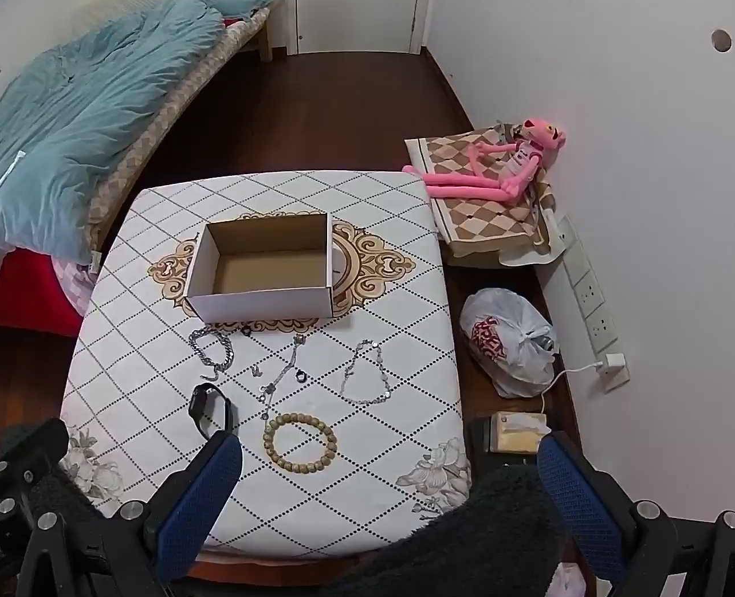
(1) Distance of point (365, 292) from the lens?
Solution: 48.4 cm
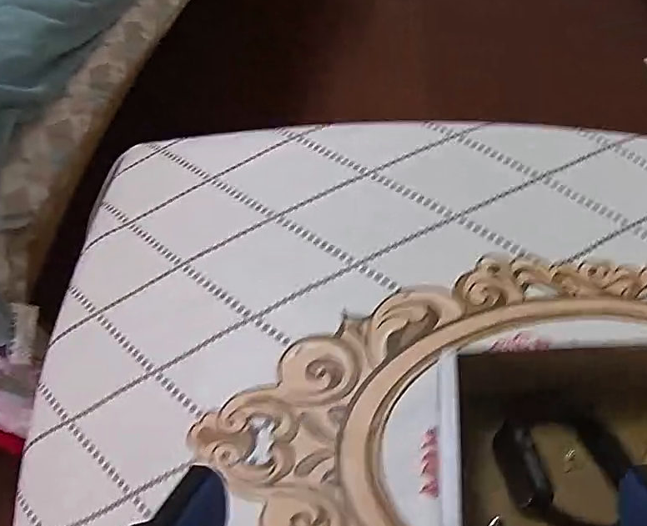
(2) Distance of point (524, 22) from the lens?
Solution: 117.8 cm
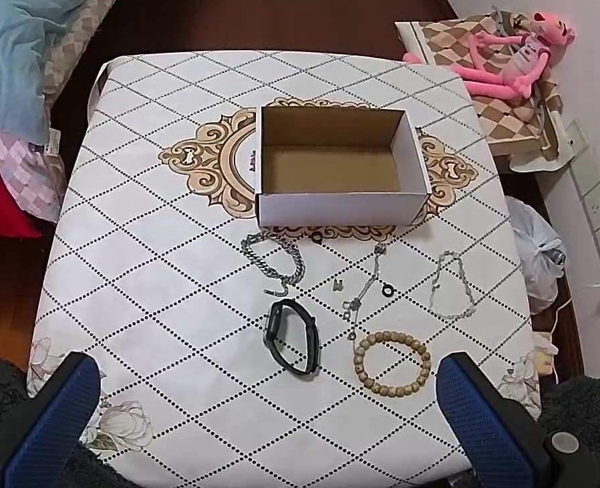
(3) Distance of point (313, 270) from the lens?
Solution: 44.7 cm
